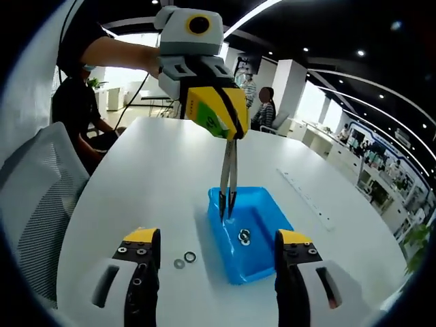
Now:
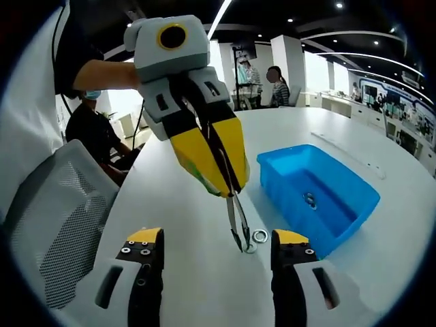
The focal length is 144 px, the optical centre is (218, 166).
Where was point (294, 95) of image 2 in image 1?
[281, 118]
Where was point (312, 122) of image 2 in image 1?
[283, 156]
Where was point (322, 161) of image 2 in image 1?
[269, 206]
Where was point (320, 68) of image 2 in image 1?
[316, 100]
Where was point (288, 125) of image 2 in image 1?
[258, 154]
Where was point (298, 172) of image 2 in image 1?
[245, 208]
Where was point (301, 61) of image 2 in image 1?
[300, 89]
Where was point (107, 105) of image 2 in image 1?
[102, 72]
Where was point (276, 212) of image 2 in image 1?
[212, 239]
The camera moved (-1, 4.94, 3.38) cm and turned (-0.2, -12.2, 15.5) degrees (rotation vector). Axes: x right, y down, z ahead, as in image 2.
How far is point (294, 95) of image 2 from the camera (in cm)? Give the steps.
Same point in image 1: (281, 118)
Lens distortion: too large to triangulate
Estimated depth ≈ 183.2 cm
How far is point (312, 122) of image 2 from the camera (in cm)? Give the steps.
Same point in image 1: (283, 156)
Lens distortion: too large to triangulate
Estimated depth ≈ 51.7 cm
